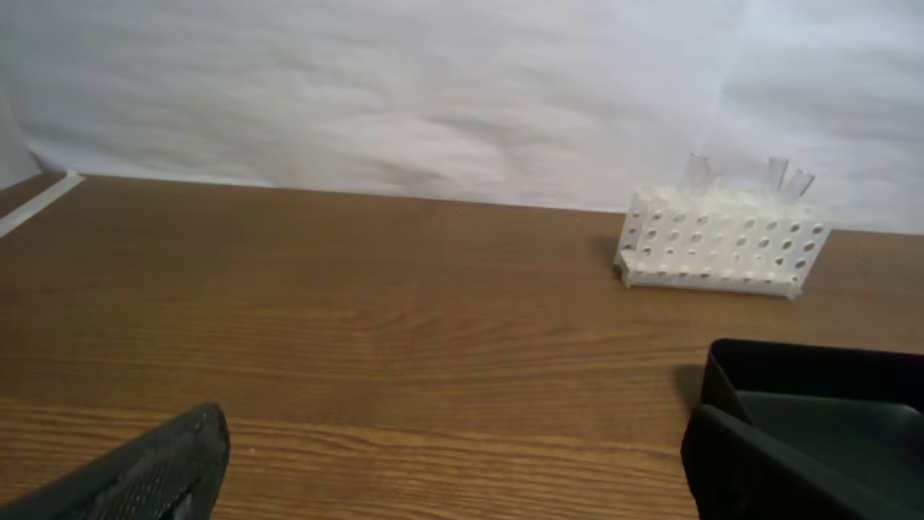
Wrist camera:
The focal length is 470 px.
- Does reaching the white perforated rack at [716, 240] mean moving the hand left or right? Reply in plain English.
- The lateral correction needed for the white perforated rack at [716, 240] is to the right.
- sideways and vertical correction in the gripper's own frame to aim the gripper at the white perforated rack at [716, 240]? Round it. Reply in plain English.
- The alignment correction needed for the white perforated rack at [716, 240] in gripper coordinates is 23 cm right and 11 cm down.
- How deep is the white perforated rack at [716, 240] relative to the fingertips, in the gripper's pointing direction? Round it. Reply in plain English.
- The approach depth from the fingertips to the white perforated rack at [716, 240] is about 36 cm.
